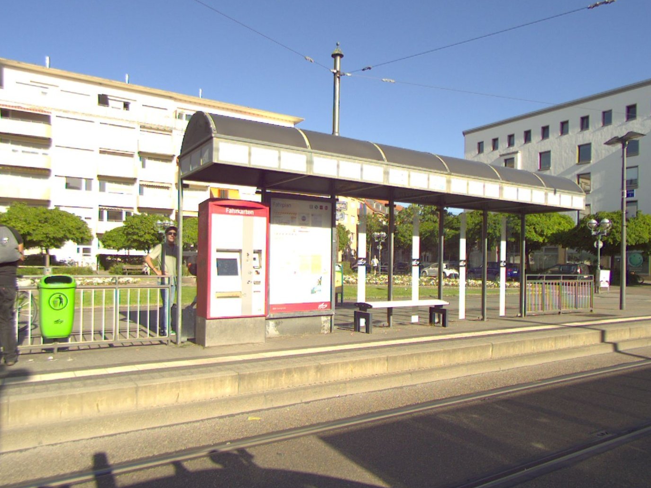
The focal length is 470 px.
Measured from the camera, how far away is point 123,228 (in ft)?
110

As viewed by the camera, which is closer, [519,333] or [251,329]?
[251,329]

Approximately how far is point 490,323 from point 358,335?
2914 millimetres

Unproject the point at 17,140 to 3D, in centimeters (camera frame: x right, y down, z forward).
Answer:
(-2855, -924, 4194)

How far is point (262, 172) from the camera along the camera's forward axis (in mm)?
6992

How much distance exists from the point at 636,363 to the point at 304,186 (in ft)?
18.5

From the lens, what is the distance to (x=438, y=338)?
22.4 ft

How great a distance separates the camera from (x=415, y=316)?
903 centimetres

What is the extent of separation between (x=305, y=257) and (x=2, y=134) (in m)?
45.4

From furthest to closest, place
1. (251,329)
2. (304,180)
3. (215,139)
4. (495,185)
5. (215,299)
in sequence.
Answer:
(495,185) > (304,180) > (251,329) > (215,299) > (215,139)

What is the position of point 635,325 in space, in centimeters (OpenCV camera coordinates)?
(605, 155, 947)

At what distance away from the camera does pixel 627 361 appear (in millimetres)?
7367

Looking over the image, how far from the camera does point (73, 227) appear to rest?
1183 inches

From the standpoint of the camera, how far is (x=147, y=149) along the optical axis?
4828 cm

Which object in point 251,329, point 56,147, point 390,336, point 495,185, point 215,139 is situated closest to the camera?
point 215,139

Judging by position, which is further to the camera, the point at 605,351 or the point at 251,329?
the point at 605,351

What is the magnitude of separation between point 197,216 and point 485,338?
4.50 metres

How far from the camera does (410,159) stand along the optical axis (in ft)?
23.5

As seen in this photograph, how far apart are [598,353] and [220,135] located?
6.85 metres

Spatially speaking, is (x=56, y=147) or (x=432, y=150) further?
(x=56, y=147)

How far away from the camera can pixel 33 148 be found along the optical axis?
42.6 m

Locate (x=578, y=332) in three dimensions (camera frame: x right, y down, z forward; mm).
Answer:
(4315, 1472, 8238)

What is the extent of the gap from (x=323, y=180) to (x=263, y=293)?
2.27 metres
